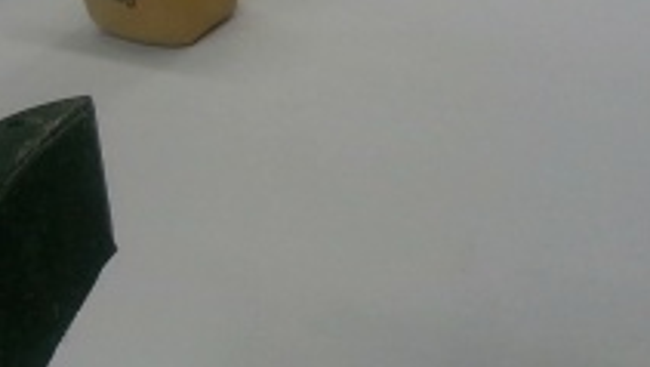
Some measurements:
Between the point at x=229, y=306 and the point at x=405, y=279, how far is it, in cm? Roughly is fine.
6 cm
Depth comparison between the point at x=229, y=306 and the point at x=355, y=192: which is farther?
The point at x=355, y=192
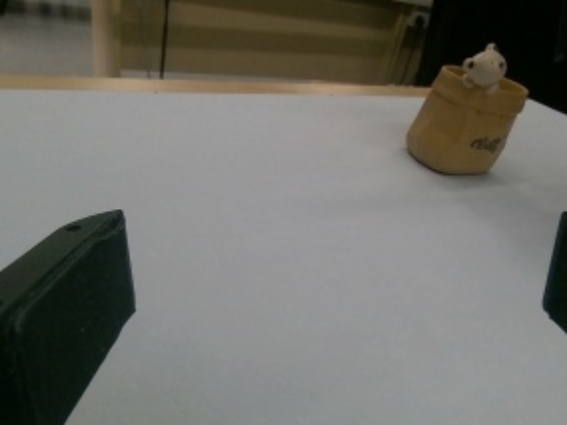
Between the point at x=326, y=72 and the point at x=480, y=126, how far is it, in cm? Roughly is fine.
155 cm
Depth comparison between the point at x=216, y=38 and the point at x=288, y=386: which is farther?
The point at x=216, y=38
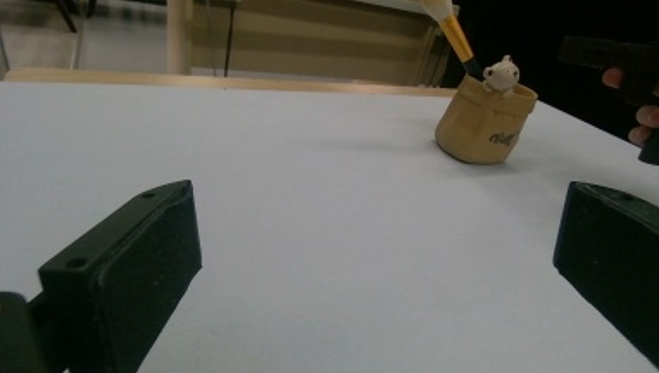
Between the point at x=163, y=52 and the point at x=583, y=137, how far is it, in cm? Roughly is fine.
278 cm
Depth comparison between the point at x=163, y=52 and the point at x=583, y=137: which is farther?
The point at x=163, y=52
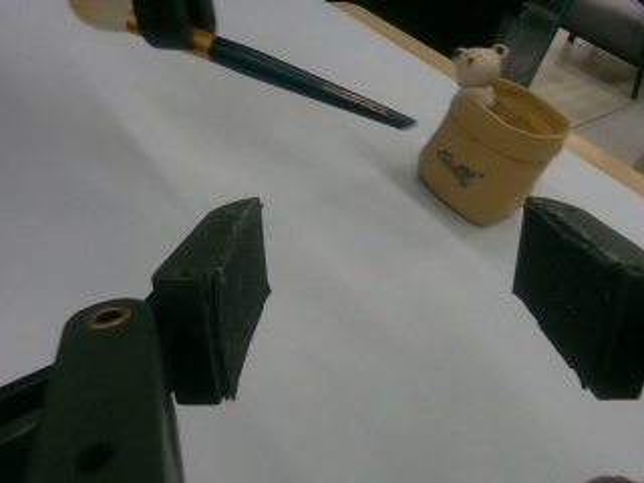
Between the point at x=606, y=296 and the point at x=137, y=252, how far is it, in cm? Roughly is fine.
22 cm
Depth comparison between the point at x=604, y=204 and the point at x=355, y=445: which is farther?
The point at x=604, y=204
